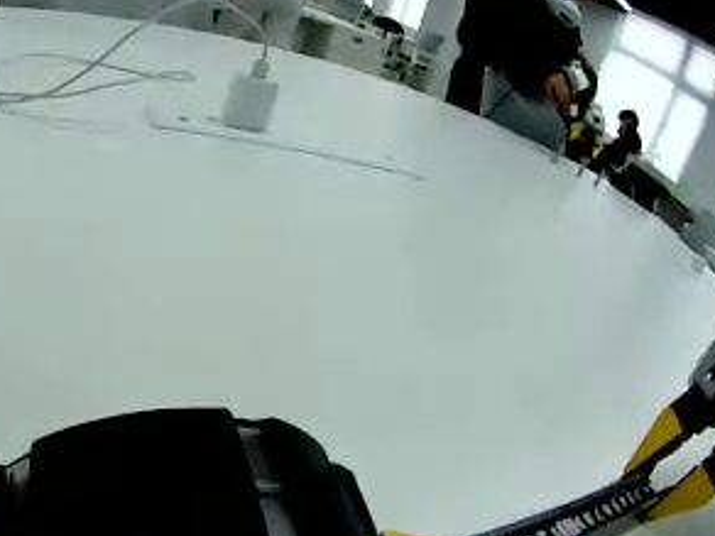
The surface at [280, 336] is at a depth of 24.6 cm.
Comparing how far the surface at [167, 201] and the surface at [101, 336] are from the camera, the farther is the surface at [167, 201].
The surface at [67, 351] has a depth from the camera of 17.9 cm.
